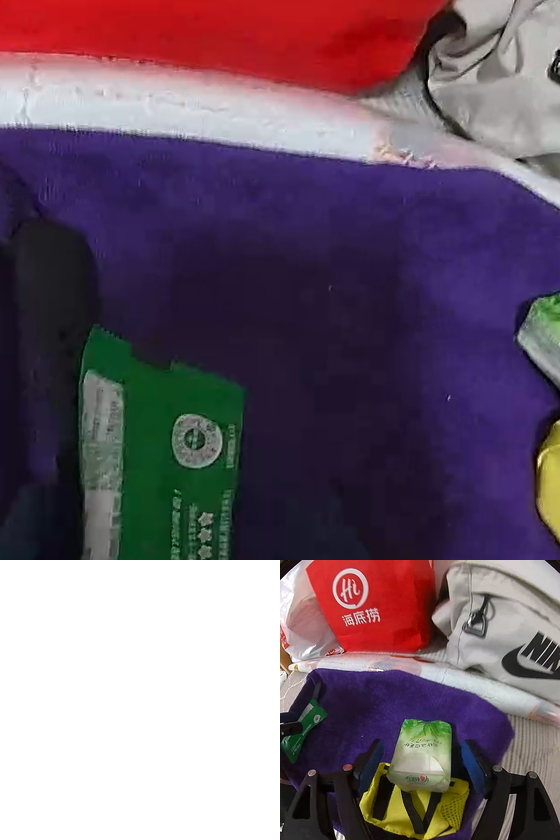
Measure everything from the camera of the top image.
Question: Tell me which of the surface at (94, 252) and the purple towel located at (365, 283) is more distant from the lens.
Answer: the purple towel located at (365, 283)

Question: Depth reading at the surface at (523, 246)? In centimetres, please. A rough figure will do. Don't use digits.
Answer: twenty-four centimetres

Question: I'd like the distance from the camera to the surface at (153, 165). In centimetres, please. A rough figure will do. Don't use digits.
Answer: seventeen centimetres

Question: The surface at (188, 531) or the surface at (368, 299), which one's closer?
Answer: the surface at (188, 531)

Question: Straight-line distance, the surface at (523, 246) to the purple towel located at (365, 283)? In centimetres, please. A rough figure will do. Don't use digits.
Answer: nine centimetres

